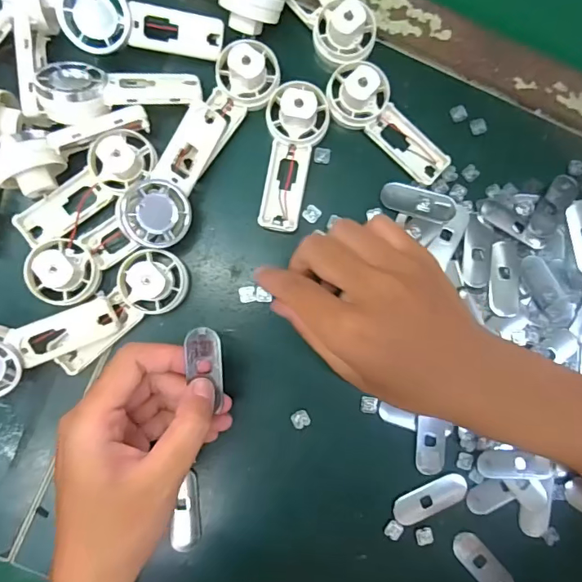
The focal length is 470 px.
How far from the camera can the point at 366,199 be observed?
31.0cm

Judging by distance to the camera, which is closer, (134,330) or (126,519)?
(126,519)

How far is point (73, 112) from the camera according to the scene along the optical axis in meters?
0.277

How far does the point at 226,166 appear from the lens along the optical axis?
1.007ft

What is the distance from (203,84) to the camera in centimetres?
30.3

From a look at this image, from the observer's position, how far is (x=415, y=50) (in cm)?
31.4

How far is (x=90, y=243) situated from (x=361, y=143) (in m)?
0.186

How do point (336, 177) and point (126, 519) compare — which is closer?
point (126, 519)

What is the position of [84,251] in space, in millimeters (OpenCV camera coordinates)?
(-123, -24, 283)

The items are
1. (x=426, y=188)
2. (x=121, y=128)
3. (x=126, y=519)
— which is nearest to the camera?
(x=126, y=519)

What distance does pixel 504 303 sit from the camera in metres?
0.303

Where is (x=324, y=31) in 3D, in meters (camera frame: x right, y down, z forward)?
(0.022, -0.168, 0.300)

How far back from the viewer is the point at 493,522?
304 mm

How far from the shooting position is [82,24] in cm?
27.7

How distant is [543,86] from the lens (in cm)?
31.7

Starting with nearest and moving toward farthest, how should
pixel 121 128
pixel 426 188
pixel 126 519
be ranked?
pixel 126 519 → pixel 121 128 → pixel 426 188

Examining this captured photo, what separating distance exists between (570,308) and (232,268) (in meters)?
0.221

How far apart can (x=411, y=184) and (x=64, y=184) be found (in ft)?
0.724

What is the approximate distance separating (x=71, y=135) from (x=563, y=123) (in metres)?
0.321

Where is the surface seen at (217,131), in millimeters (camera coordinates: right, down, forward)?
(-45, -99, 290)

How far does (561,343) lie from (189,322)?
241mm

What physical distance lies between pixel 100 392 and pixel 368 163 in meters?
0.212
